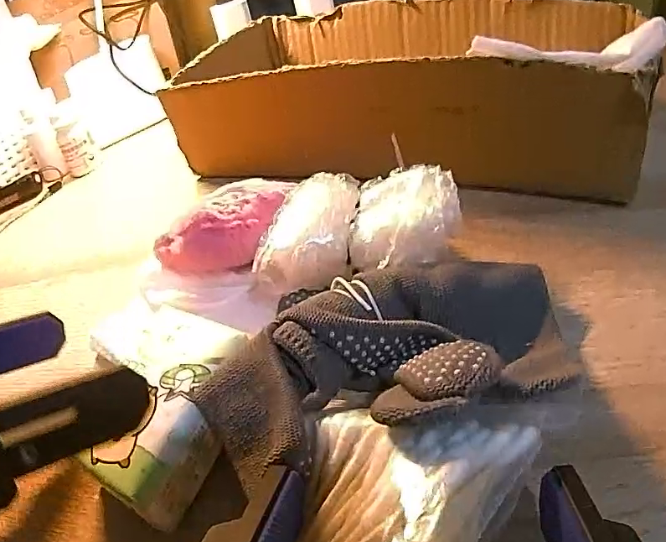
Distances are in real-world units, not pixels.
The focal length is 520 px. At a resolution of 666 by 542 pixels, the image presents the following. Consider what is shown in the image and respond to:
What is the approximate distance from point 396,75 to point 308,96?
1.88 inches

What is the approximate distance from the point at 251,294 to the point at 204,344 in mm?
52

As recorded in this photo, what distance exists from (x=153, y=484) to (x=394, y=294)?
9.1 cm

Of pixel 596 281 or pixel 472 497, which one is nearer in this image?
pixel 472 497

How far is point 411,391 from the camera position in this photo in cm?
12.0

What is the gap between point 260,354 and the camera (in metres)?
0.14

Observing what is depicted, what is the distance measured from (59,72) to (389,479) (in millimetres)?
541

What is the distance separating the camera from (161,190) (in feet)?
1.07

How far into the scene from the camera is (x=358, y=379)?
0.14 metres

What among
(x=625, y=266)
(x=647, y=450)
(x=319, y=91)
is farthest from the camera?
(x=319, y=91)

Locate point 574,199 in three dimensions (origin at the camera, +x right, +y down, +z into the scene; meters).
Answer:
(0.108, -0.035, 0.216)

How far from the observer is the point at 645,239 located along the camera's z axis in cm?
18.5

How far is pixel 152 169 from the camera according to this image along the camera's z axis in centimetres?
36.1

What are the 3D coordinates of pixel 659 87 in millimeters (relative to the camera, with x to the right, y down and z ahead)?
(221, -138, 295)

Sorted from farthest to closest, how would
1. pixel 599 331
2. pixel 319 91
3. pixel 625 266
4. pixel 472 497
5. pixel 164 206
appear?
pixel 164 206, pixel 319 91, pixel 625 266, pixel 599 331, pixel 472 497

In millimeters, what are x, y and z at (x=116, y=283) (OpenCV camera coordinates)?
(-114, 3, 256)

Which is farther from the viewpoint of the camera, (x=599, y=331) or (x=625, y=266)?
(x=625, y=266)

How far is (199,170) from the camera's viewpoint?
317 millimetres

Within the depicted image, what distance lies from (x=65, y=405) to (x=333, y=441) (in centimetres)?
6.7

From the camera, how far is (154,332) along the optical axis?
0.17 m

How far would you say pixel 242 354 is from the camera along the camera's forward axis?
0.14 meters

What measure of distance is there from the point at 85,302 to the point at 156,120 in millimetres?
249

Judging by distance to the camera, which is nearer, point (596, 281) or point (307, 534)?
point (307, 534)
